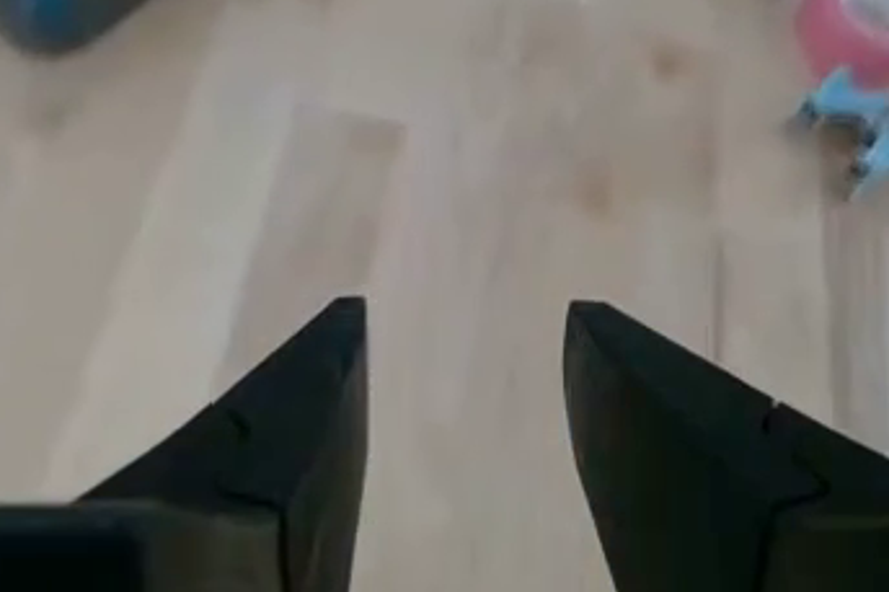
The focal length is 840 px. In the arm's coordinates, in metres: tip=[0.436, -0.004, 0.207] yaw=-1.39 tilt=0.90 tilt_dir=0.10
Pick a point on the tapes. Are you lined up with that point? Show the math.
Tapes: at (874, 11)
Where the gripper would land if lowered vertically: (356, 548)
Gap right in the image ~ 0.238 m
Gap up in the image ~ 0.233 m
Image right, in the arm's axes = (cos(yaw), sin(yaw)) = (cos(-1.39), sin(-1.39)) = (0.180, -0.984)
Image up, in the arm's axes = (-sin(yaw), cos(yaw)) = (0.984, 0.180)
Move = gap right * image right + gap up * image up = 0.238 * (0.180, -0.984) + 0.233 * (0.984, 0.180) = (0.272, -0.192) m
Target = tip + move = (0.436, -0.004) + (0.272, -0.192) = (0.708, -0.196) m
Length of the move = sqrt(0.272**2 + (-0.192)**2) = 0.333 m
Lined up (within 0.02 m)? 0.333 >= 0.02, so no
